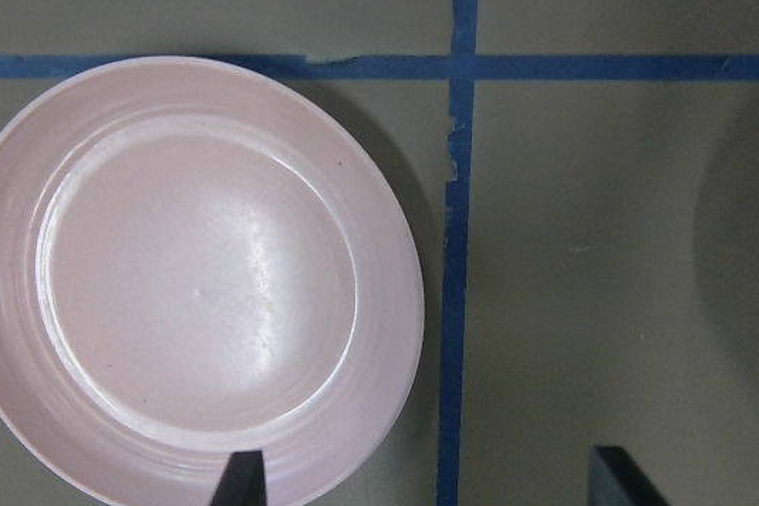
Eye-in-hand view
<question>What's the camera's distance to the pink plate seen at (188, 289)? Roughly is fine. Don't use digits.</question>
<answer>thirty centimetres</answer>
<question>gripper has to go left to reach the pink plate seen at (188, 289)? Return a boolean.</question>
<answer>true</answer>
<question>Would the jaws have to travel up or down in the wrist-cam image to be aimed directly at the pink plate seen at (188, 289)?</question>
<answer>up</answer>
